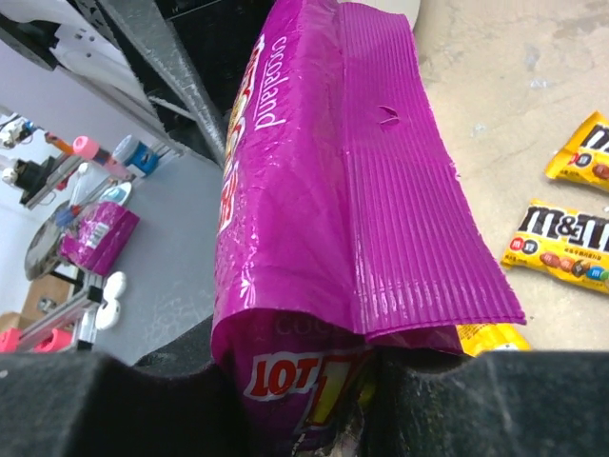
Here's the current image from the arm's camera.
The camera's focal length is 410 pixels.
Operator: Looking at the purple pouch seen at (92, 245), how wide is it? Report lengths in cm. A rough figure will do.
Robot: 10cm
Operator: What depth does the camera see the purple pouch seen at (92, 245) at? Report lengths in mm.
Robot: Close to 761mm.
